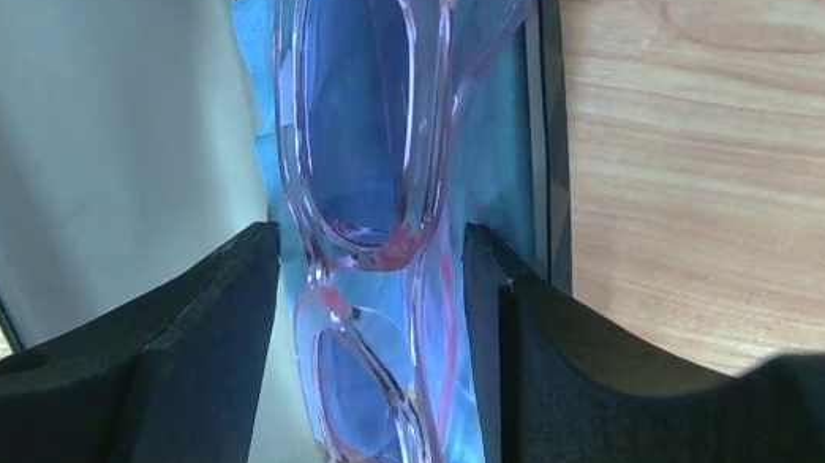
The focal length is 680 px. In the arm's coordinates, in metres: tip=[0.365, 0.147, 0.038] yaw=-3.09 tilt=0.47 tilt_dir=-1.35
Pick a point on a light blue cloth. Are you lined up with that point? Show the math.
Light blue cloth: at (492, 199)
Where the gripper would land: (368, 238)
Gap right in the image ~ 0.025 m
Gap up in the image ~ 0.019 m
Image right, in the arm's axes = (cos(yaw), sin(yaw)) = (cos(-3.09), sin(-3.09)) = (-0.999, -0.052)
Image up, in the arm's axes = (-sin(yaw), cos(yaw)) = (0.052, -0.999)
Move = gap right * image right + gap up * image up = 0.025 * (-0.999, -0.052) + 0.019 * (0.052, -0.999) = (-0.024, -0.020) m
Goal = tip + move = (0.365, 0.147) + (-0.024, -0.020) = (0.341, 0.127) m
Distance to move = sqrt((-0.024)**2 + (-0.020)**2) = 0.031 m
Lined up (within 0.02 m)? 0.031 >= 0.02, so no
